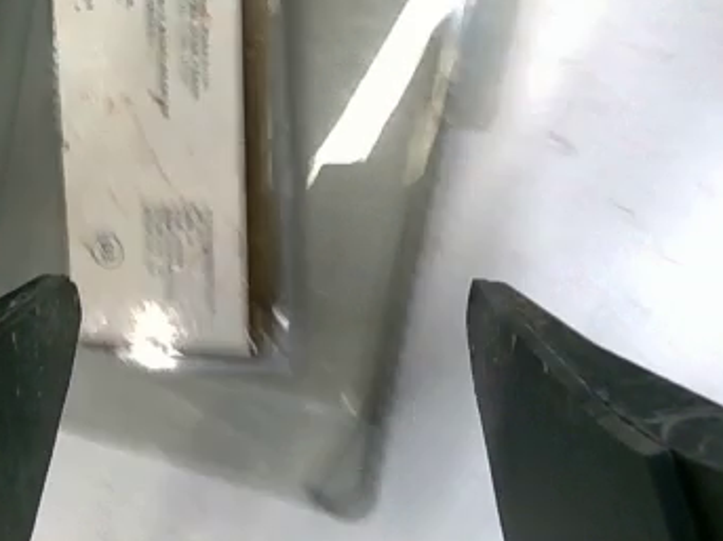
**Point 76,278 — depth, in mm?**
approximately 200 millimetres

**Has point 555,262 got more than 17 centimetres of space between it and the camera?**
yes

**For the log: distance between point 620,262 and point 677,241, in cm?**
approximately 1.4 centimetres

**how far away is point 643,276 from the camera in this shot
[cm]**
approximately 21.0 centimetres

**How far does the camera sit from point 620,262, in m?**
approximately 0.210 metres

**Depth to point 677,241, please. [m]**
approximately 0.207 metres

